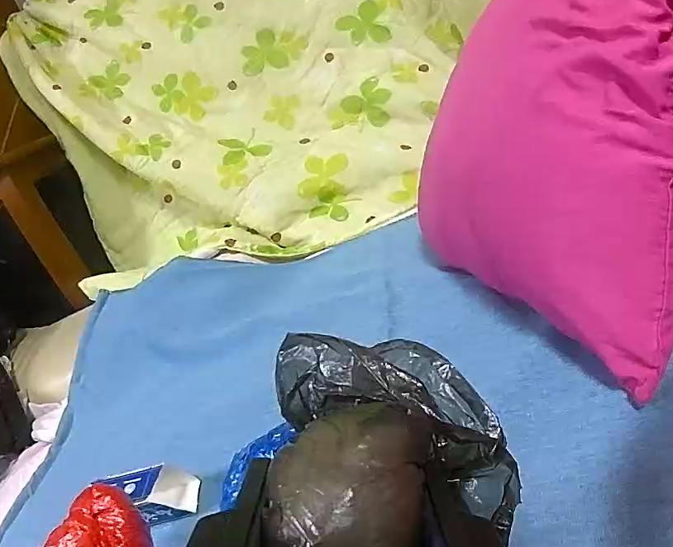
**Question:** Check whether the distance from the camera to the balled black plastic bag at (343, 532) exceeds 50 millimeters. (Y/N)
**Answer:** Y.

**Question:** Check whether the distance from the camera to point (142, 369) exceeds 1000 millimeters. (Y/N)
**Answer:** N.

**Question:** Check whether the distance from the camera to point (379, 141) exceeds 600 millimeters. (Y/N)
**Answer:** Y.

